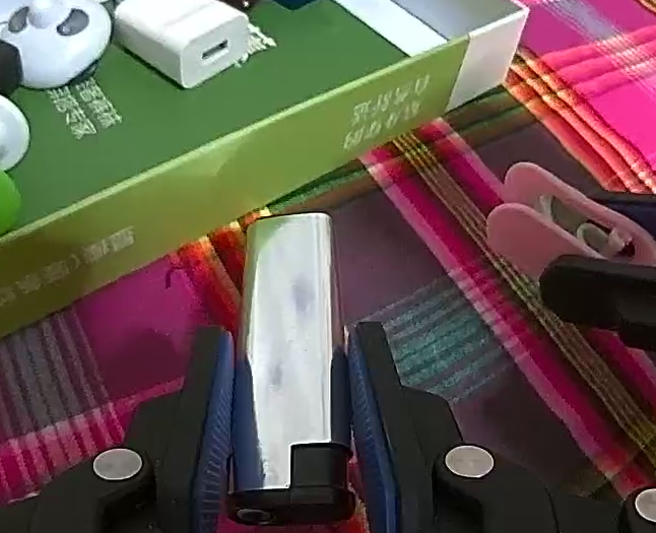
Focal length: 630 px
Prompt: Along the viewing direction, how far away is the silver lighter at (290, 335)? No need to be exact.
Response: around 0.13 m

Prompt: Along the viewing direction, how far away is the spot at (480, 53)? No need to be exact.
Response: around 0.20 m

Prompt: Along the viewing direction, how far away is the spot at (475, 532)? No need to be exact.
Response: around 0.07 m

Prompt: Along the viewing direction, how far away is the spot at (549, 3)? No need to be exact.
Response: around 0.28 m

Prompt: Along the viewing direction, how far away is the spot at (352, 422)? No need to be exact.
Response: around 0.11 m

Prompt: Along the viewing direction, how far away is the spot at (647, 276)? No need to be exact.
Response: around 0.13 m

